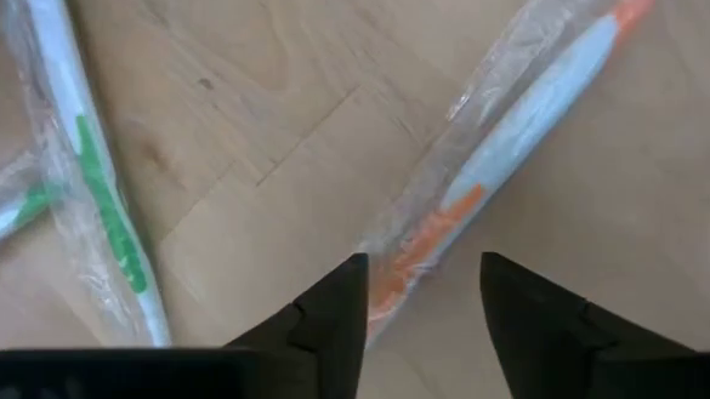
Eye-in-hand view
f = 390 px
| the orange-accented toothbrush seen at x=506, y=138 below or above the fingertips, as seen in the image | above |
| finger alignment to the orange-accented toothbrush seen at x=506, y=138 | 2 centimeters right and 3 centimeters up |
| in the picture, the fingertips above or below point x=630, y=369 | above |
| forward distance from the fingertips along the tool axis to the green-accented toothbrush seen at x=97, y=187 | 3 centimeters |
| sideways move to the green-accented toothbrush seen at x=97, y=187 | 11 centimeters left |
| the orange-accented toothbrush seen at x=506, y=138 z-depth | 11 centimeters |
